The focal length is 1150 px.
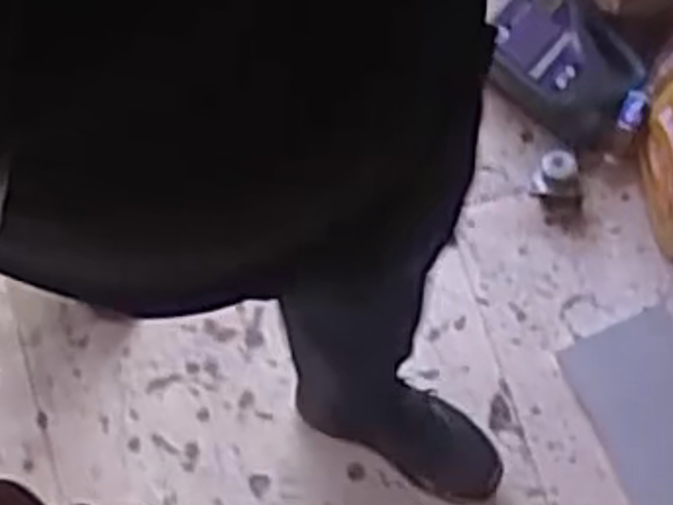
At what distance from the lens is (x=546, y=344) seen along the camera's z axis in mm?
1464

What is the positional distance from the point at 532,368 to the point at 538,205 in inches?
8.20

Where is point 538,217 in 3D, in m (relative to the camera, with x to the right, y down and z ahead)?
(0.261, -0.046, 1.480)

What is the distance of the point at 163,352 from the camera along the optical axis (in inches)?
57.40

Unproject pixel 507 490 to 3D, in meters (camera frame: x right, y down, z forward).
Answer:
(0.211, 0.292, 1.430)

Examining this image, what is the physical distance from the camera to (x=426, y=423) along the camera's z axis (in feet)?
4.528

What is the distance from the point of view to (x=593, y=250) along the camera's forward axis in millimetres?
1478

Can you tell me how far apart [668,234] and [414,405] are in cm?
37.2

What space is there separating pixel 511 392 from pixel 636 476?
183 mm

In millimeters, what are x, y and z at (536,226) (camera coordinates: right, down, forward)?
(259, -33, 1481)

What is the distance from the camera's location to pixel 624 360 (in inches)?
57.17

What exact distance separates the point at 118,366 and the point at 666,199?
708 millimetres

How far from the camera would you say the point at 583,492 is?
1427 millimetres

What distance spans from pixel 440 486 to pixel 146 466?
1.185 ft

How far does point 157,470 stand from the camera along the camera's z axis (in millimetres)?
1435

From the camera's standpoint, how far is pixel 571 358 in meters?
1.459

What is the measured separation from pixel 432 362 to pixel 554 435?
6.94 inches

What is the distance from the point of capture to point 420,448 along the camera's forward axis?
4.496ft
